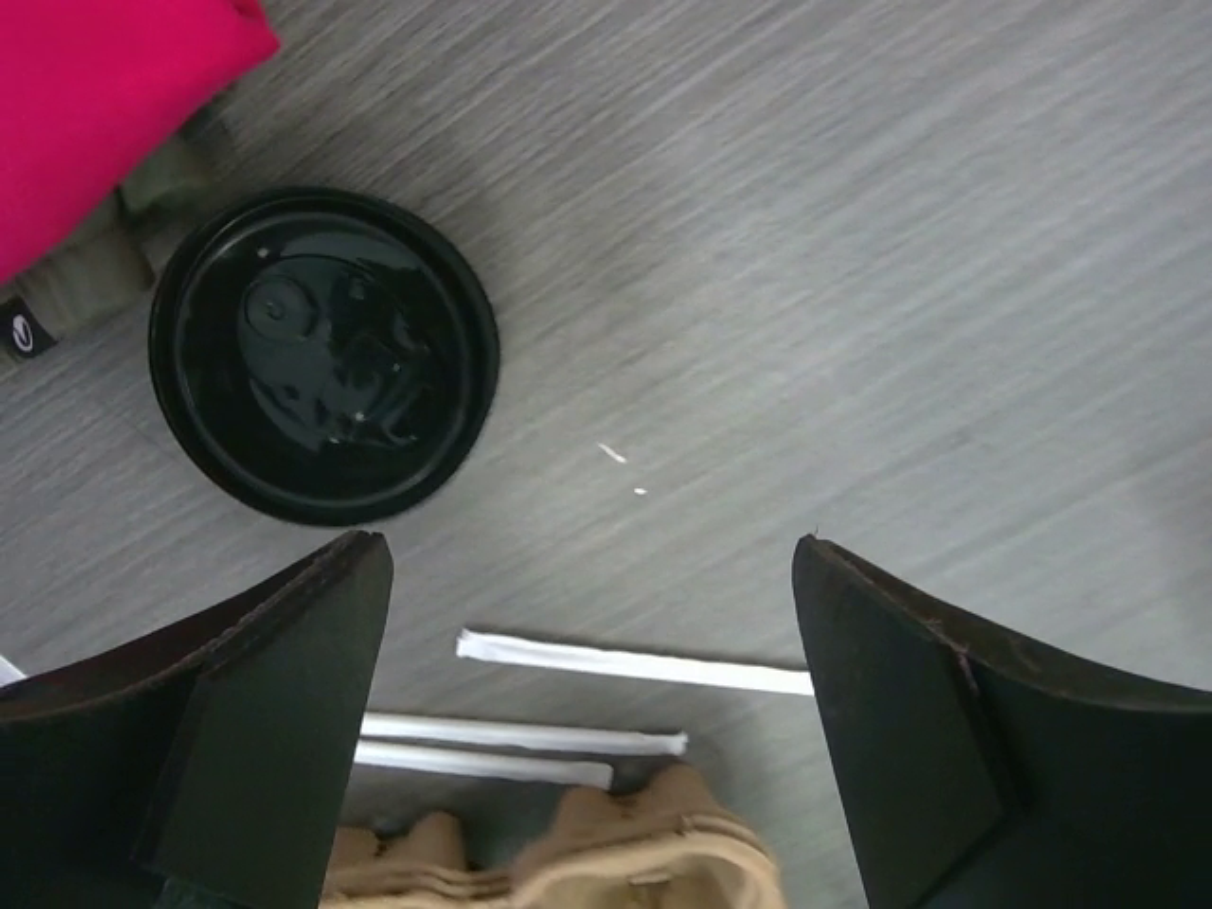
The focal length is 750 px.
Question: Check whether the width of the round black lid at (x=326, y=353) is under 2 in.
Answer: nope

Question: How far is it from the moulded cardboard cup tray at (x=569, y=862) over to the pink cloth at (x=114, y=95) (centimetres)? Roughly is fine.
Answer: 26

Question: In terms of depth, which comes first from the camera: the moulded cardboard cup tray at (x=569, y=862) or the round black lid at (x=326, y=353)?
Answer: round black lid

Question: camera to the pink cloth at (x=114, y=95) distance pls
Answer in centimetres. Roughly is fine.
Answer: 15

